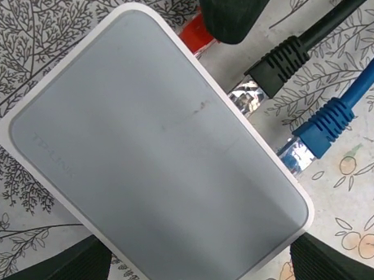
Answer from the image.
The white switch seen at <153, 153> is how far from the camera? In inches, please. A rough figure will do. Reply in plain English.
The camera sees the white switch seen at <153, 153> at a depth of 5 in.

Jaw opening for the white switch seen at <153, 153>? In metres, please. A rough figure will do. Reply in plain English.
The physical width of the white switch seen at <153, 153> comes out to 0.07 m.

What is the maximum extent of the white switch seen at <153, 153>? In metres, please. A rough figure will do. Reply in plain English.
The real-world length of the white switch seen at <153, 153> comes to approximately 0.10 m.

